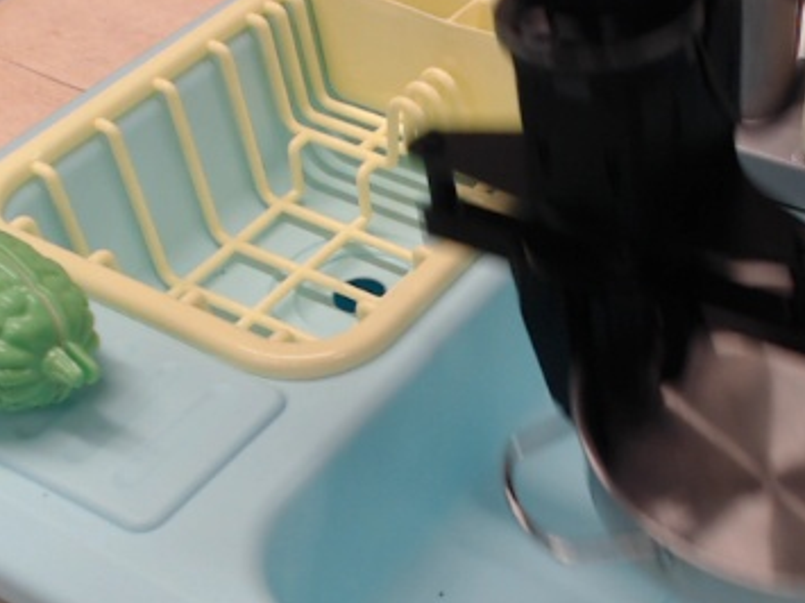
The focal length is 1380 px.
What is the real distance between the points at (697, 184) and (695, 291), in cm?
2.3
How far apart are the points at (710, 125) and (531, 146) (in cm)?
4.0
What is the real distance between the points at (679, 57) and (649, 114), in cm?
1.4
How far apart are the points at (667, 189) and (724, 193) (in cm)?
1.4
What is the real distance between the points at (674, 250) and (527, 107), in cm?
4.2
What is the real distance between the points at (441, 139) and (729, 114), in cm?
6.6
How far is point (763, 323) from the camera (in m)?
0.29
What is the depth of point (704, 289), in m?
0.30
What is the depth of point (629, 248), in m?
0.31
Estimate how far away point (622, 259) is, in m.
0.31
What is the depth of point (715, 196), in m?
0.29
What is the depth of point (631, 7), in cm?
24.9
